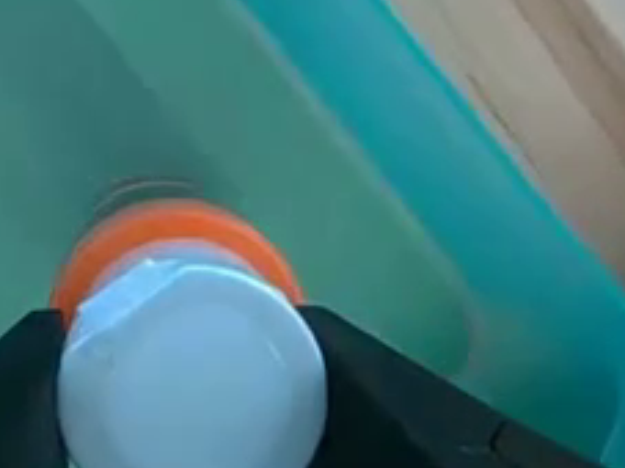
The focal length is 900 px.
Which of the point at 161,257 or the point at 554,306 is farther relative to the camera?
the point at 554,306

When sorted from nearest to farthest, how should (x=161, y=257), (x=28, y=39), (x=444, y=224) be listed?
(x=161, y=257) → (x=28, y=39) → (x=444, y=224)

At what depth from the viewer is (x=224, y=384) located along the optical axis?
90mm

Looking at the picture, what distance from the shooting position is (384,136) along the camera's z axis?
21.2cm

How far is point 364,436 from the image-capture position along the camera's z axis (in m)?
0.08

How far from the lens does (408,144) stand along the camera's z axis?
0.698ft

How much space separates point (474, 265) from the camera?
22.0cm

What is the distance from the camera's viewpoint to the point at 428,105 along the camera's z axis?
0.695ft

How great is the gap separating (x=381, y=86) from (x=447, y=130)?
1.8 centimetres

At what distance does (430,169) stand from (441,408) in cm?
13.6

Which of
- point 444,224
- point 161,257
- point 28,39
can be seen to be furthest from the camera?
point 444,224

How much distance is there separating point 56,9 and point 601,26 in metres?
0.12

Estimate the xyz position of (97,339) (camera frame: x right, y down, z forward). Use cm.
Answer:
(-2.1, 1.0, 8.7)

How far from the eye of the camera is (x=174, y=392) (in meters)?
0.09

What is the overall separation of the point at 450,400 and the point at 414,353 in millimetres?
140

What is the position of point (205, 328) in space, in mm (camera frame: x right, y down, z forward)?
(-11, 9, 89)

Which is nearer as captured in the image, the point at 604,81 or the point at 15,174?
the point at 15,174

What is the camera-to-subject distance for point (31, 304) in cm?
20.2

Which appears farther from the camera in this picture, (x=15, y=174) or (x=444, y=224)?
(x=444, y=224)

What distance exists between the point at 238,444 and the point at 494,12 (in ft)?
0.49

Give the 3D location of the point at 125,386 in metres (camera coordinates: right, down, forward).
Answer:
(-0.018, 0.015, 0.087)

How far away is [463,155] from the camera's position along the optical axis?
213 mm
